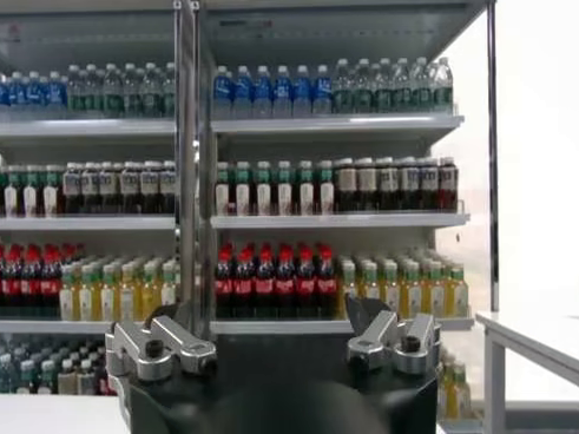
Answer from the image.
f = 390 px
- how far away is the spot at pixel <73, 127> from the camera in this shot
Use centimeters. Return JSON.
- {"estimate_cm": 132.4}
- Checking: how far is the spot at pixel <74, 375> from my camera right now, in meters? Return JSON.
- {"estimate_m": 1.274}
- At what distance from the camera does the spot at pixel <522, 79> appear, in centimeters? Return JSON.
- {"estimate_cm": 190.5}
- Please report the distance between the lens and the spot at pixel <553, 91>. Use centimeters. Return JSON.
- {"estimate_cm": 191.9}
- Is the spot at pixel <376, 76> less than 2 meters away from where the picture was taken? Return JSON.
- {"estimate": true}
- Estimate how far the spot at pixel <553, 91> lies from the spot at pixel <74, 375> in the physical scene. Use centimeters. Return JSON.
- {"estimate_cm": 235.5}
